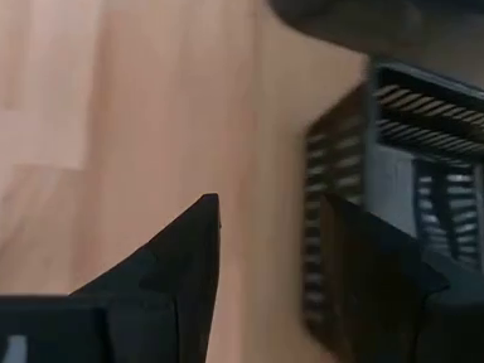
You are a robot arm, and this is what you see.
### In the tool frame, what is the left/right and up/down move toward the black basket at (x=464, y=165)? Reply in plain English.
Move 0.127 m to the right and 0.048 m down.

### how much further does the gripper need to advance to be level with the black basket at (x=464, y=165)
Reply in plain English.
Close to 0.131 m.

